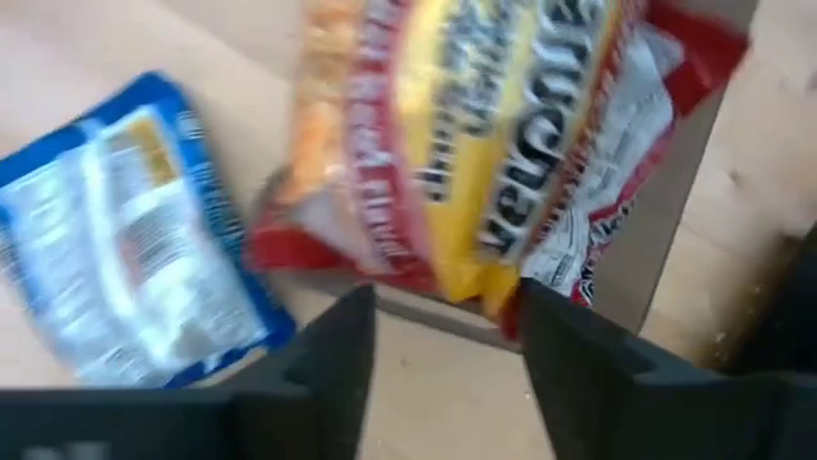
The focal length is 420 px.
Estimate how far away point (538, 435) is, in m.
0.218
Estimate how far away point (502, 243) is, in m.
0.089
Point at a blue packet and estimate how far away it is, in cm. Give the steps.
Position in the image: (151, 308)
Edges: (27, 297), (229, 201)
Apparent size = sqrt((229 - 27)**2 + (297 - 201)**2) = 224 px
Physical size ~ 10.6 cm
Depth = focal length * physical size / apparent size = 420 * 10.6 / 224 = 19.9 cm
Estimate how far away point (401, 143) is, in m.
0.082
